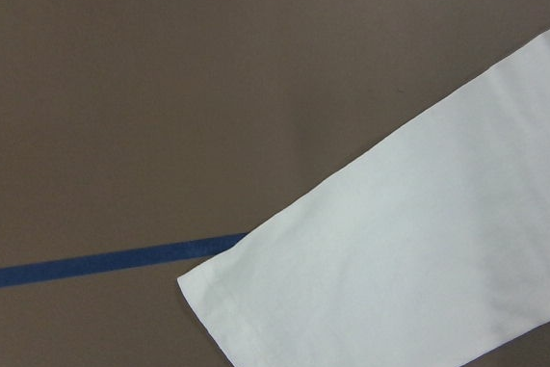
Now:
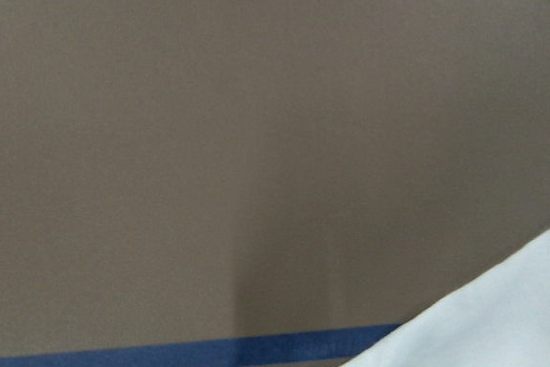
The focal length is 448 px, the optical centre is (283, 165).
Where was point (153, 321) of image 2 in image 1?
[101, 239]
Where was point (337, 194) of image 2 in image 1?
[210, 159]
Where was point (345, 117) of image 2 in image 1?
[212, 115]
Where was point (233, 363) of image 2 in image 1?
[151, 261]
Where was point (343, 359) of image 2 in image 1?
[217, 255]
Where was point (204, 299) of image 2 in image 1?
[132, 224]
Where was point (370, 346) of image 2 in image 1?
[233, 246]
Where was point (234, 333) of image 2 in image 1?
[151, 244]
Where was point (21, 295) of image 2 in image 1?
[16, 229]
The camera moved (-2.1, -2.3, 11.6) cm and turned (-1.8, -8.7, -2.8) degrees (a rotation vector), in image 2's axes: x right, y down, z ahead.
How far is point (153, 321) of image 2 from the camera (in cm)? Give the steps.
In image 1: (101, 239)
Lens distortion: small
Without the rotation = (101, 239) rotated by (1.8, 8.7, 2.8) degrees = (174, 215)
Disparity in y = 215 − 321 = -106 px
Pixels from centre = 215 − 165 = 50 px
Depth = (focal length × move down − pixels from centre × move ahead) ÷ disparity = (448 × (-2.3) − 50 × 11.6) ÷ (-106) = (-1030.4 − 580) ÷ (-106) = -1610.4 ÷ (-106) = 15.2 cm
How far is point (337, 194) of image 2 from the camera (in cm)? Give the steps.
In image 1: (210, 159)
Lens distortion: small
Without the rotation = (210, 159) rotated by (1.8, 8.7, 2.8) degrees = (279, 143)
Disparity in x = 279 − 337 = -58 px
Pixels from centre = 279 − 283 = -4 px
Depth = (focal length × move right − pixels from centre × move ahead) ÷ disparity = (448 × (-2.1) − (-4) × 11.6) ÷ (-58) = (-940.8 − (-46.4)) ÷ (-58) = -894.4 ÷ (-58) = 15.4 cm
